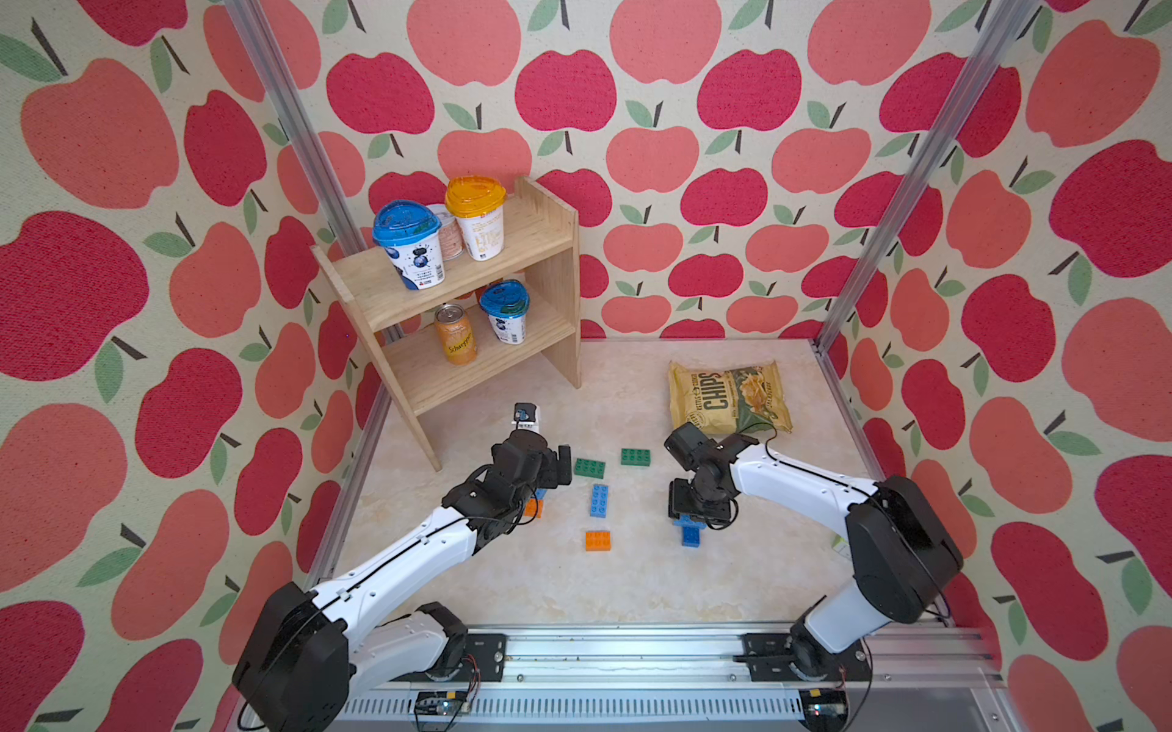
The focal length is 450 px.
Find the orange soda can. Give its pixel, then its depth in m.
(459, 345), 0.848 m
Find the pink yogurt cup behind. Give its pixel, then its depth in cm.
(452, 244), 74.8 cm
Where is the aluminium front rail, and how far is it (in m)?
(657, 674), 0.749 m
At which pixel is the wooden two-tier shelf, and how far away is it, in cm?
(544, 236), 80.7 cm
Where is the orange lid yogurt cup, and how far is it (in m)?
(484, 241), 0.729 m
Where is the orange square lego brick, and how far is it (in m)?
(595, 541), 0.871 m
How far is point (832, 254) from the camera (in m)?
1.08
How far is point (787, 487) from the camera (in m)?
0.56
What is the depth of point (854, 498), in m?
0.49
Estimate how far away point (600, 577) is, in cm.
84.2
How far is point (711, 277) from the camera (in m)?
1.13
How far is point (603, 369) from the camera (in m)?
1.18
